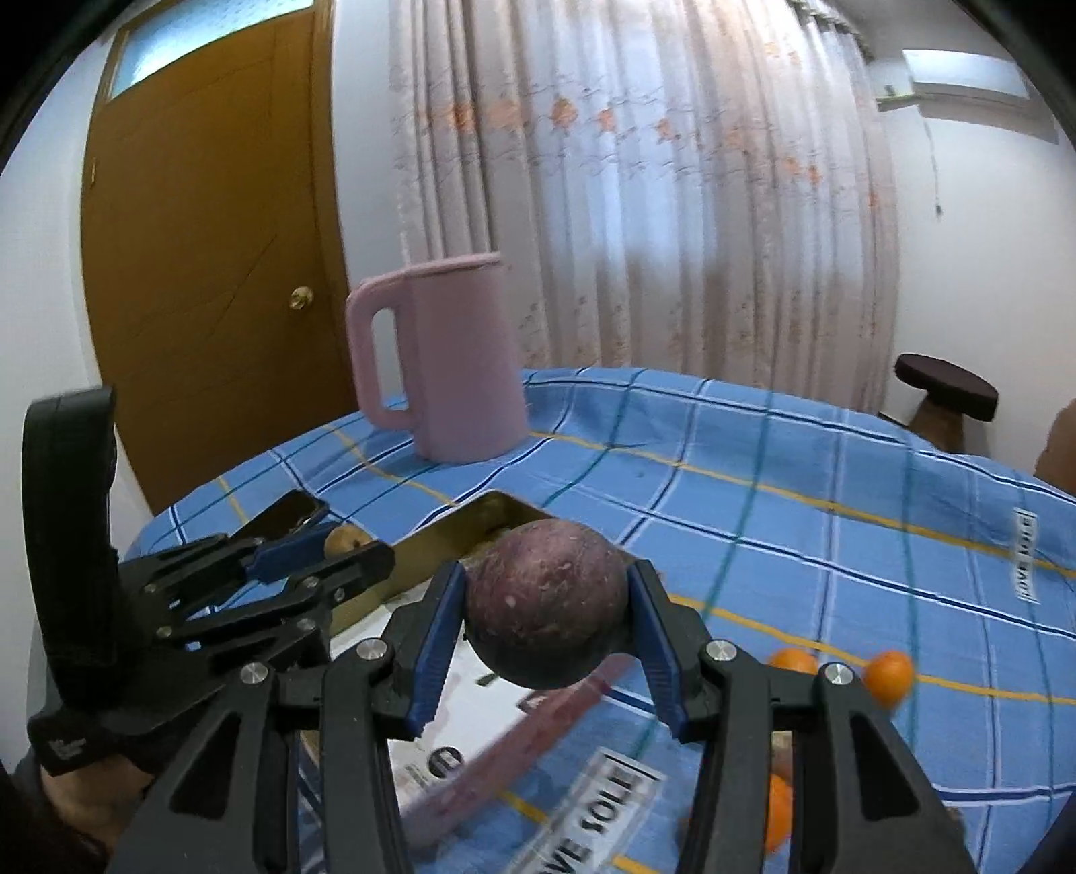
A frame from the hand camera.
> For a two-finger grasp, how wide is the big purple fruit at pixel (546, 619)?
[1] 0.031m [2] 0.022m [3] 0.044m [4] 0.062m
[3] 0.044m
